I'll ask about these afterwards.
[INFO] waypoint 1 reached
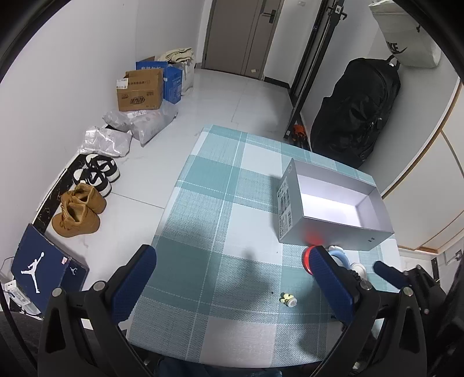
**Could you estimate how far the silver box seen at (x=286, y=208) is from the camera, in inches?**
8.7

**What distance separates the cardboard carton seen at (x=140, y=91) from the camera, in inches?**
30.6

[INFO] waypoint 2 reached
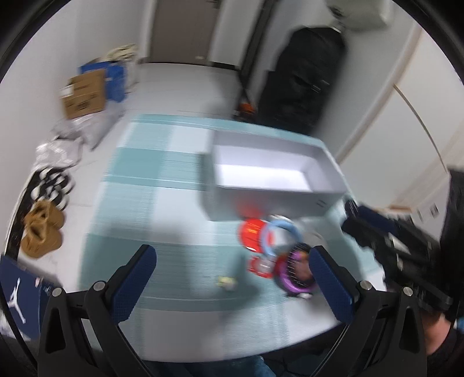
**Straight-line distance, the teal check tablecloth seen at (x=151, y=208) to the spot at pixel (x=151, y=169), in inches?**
2.5

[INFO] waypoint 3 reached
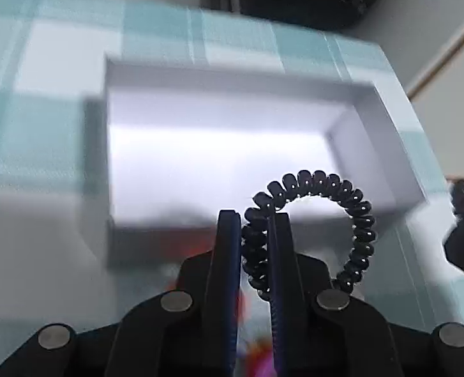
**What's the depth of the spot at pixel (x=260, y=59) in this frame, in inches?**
12.9

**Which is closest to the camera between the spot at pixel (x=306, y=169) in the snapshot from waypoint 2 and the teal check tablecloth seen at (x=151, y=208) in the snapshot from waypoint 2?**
teal check tablecloth seen at (x=151, y=208) in the snapshot from waypoint 2

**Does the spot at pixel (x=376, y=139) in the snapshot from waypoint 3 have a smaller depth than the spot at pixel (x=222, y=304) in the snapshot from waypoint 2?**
no

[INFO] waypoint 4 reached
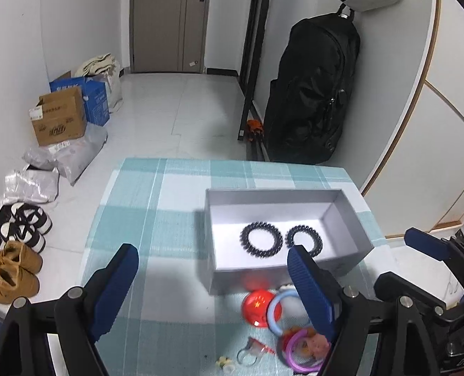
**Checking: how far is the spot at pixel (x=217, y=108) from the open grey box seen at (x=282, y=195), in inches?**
56.5

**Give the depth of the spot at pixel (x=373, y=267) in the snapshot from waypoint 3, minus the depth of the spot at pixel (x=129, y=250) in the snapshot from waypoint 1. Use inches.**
-11.9

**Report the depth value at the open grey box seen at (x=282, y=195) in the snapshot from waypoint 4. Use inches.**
10.1

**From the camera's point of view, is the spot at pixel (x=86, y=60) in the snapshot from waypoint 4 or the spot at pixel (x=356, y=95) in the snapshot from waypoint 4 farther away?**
spot at pixel (x=86, y=60) in the snapshot from waypoint 4

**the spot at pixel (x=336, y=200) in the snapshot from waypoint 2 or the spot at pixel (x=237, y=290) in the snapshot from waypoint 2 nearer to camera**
spot at pixel (x=237, y=290) in the snapshot from waypoint 2

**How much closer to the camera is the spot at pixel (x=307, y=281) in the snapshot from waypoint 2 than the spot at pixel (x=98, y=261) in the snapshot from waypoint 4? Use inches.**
1.8

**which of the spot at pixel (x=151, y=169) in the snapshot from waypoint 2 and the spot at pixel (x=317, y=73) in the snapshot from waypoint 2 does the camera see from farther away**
spot at pixel (x=317, y=73) in the snapshot from waypoint 2

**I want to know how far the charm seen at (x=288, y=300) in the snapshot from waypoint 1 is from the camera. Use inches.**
6.5

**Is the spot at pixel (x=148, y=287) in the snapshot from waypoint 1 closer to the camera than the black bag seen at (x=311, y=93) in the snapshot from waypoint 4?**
yes

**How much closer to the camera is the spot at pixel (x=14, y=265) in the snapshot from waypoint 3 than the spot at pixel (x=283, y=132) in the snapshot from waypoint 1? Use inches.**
41.3

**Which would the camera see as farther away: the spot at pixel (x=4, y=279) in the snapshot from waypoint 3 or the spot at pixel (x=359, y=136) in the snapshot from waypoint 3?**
spot at pixel (x=359, y=136) in the snapshot from waypoint 3

